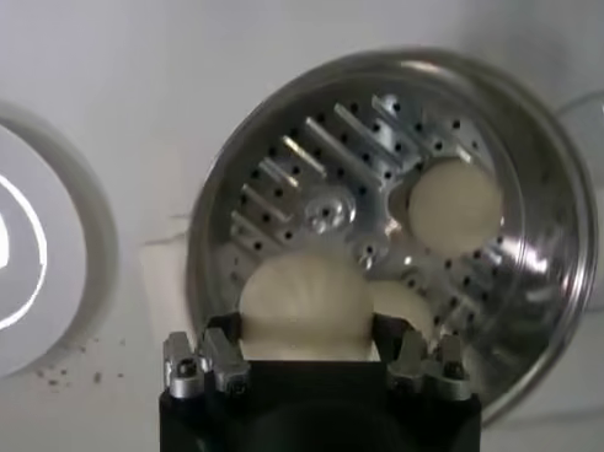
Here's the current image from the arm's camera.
<question>What distance separates the surface at 556,414 from the camera? A rough figure will do.</question>
<answer>Around 60 centimeters.</answer>
<question>Roughly how far is the surface at 48,97 from the surface at 488,171 in the actual scene? A rough figure will do.</question>
<answer>They're about 46 centimeters apart.</answer>
<question>I want to know how far the surface at 555,106 is from the camera. A rough figure will do.</question>
<answer>The depth is 51 centimeters.</answer>
<question>Could you check which is nearer to the camera, the surface at 48,97 or the surface at 488,171?</question>
<answer>The surface at 488,171 sits closer.</answer>
